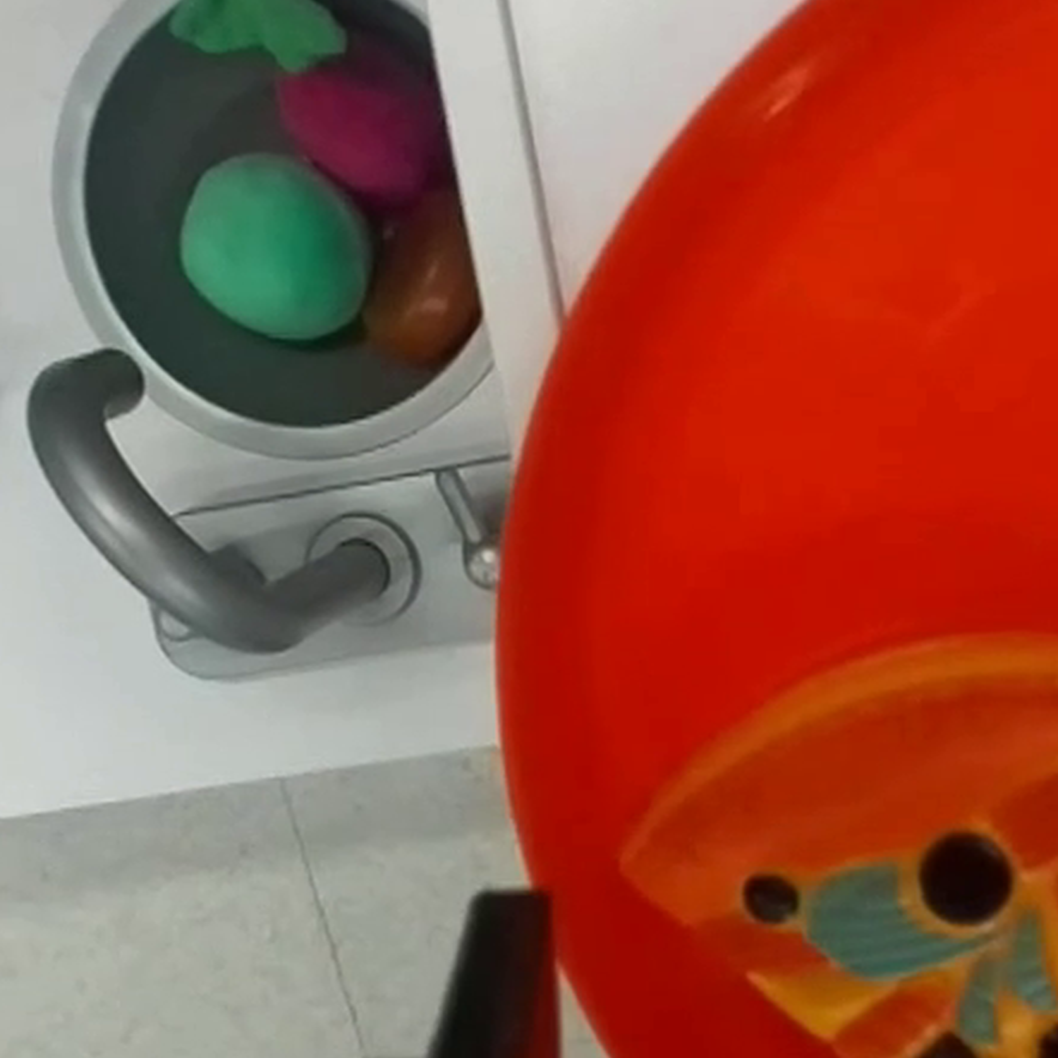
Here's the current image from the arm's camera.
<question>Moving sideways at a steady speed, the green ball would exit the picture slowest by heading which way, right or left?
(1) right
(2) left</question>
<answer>1</answer>
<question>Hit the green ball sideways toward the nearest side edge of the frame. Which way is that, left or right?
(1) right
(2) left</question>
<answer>2</answer>
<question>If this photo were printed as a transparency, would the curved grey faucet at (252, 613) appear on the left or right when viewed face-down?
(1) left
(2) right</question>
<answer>2</answer>
